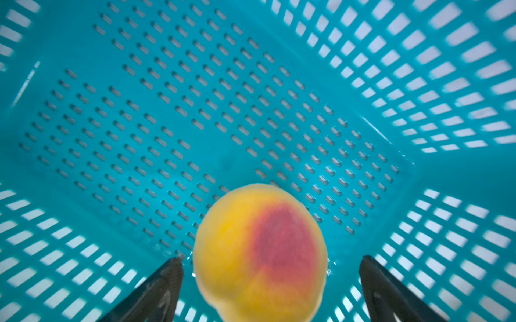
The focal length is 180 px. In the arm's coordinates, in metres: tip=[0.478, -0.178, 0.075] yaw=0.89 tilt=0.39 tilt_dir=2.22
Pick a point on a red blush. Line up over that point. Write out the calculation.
Red blush: pixel (259, 251)
Going straight down, the gripper lands at: (267, 264)
Offset right in the image ~ -0.005 m
Offset up in the image ~ 0.014 m
Image right, in the arm's axes = (cos(yaw), sin(yaw)) = (cos(0.89), sin(0.89)) = (0.629, 0.777)
Image up, in the arm's axes = (-sin(yaw), cos(yaw)) = (-0.777, 0.629)
Move = offset right * image right + offset up * image up = -0.005 * (0.629, 0.777) + 0.014 * (-0.777, 0.629) = (-0.014, 0.005) m
New position = tip + move = (0.478, -0.178) + (-0.014, 0.005) = (0.464, -0.173) m
Length of the move = sqrt((-0.014)**2 + 0.005**2) = 0.015 m
Lined up already (within 0.02 m)? 0.015 < 0.02, so yes
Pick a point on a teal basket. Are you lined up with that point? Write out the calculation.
Teal basket: pixel (195, 112)
Going straight down, the gripper lands at: (267, 264)
Offset right in the image ~ -0.049 m
Offset up in the image ~ 0.083 m
Image right, in the arm's axes = (cos(yaw), sin(yaw)) = (cos(0.89), sin(0.89)) = (0.629, 0.777)
Image up, in the arm's axes = (-sin(yaw), cos(yaw)) = (-0.777, 0.629)
Move = offset right * image right + offset up * image up = -0.049 * (0.629, 0.777) + 0.083 * (-0.777, 0.629) = (-0.095, 0.014) m
New position = tip + move = (0.478, -0.178) + (-0.095, 0.014) = (0.383, -0.164) m
Length of the move = sqrt((-0.095)**2 + 0.014**2) = 0.096 m
Lined up (within 0.02 m)? 0.096 >= 0.02, so no
